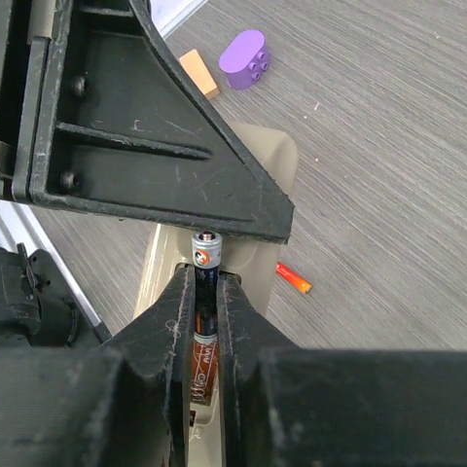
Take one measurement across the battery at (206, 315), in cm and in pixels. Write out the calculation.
Actual span: about 6.2 cm
Endpoints: (206, 405), (207, 231)
Apparent span = sqrt((207 - 206)^2 + (405 - 231)^2) = 174 px
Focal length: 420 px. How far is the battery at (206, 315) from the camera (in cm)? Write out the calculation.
Distance = focal length * actual span / apparent span = 420 * 6.2 / 174 = 15.0 cm
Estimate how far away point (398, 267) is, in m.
0.381
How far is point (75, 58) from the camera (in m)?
0.128
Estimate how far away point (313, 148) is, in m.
0.449
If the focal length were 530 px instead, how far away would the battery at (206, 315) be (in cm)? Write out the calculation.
Distance = focal length * actual span / apparent span = 530 * 6.2 / 174 = 18.9 cm
